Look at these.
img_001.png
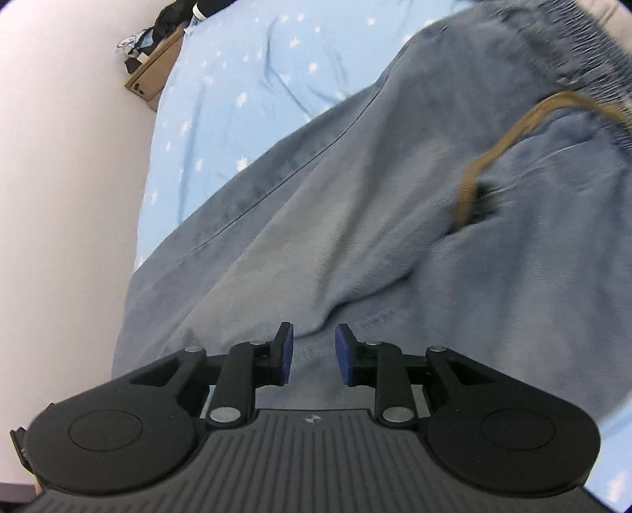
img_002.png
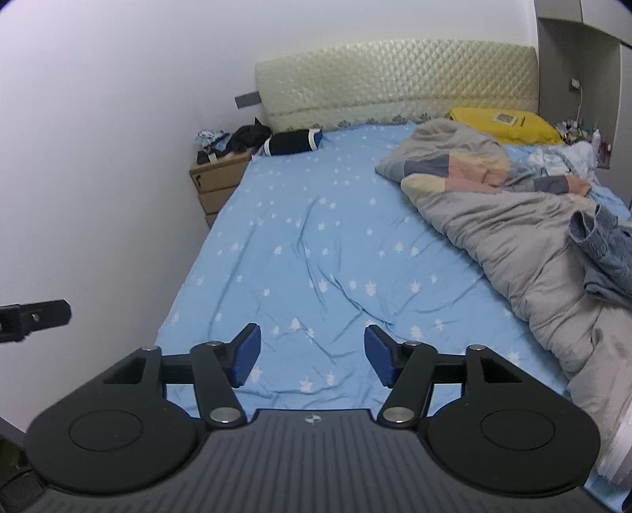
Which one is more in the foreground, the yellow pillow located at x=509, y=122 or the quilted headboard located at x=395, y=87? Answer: yellow pillow
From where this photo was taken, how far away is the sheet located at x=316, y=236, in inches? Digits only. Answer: 35.5
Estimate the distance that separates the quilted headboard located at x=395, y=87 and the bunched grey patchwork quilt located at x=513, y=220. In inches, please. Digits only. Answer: 46.1
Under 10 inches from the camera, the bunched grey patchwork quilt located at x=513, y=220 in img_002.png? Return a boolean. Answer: False
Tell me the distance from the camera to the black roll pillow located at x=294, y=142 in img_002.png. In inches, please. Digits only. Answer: 57.4
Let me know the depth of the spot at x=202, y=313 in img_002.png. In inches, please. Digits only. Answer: 30.1
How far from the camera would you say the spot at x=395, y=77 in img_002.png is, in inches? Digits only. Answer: 53.7
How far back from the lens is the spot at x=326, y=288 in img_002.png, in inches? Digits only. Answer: 28.8
